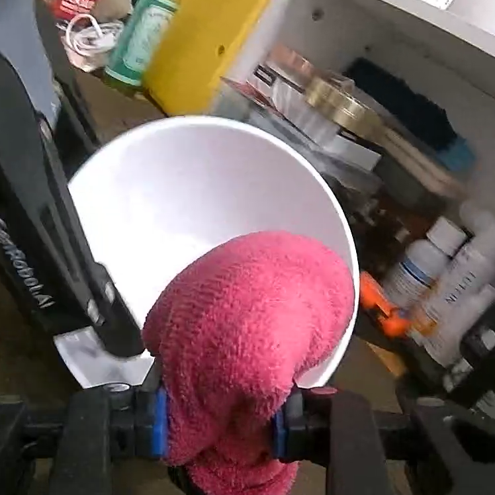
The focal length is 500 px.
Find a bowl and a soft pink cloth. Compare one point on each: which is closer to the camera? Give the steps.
Bowl: pixel (177, 186), depth ≈ 20.9 cm
Soft pink cloth: pixel (258, 310), depth ≈ 11.0 cm
Compare the depths: 11.0 < 20.9
Answer: soft pink cloth
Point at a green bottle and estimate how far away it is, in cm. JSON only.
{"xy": [159, 2], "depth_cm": 52.9}
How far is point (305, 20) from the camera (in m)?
0.486
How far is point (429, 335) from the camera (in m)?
0.391
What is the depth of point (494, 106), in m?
0.446
